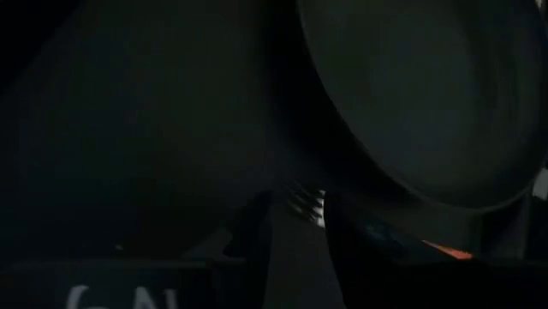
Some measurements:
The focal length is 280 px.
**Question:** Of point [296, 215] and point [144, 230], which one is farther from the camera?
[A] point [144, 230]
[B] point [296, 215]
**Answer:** B

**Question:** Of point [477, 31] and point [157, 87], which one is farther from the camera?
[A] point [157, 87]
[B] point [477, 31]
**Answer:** B

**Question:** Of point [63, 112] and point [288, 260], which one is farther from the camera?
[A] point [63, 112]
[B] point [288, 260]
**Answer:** B

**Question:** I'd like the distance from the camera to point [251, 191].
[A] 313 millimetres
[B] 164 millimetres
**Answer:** B

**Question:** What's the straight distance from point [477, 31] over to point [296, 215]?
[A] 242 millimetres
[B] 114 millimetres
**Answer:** A

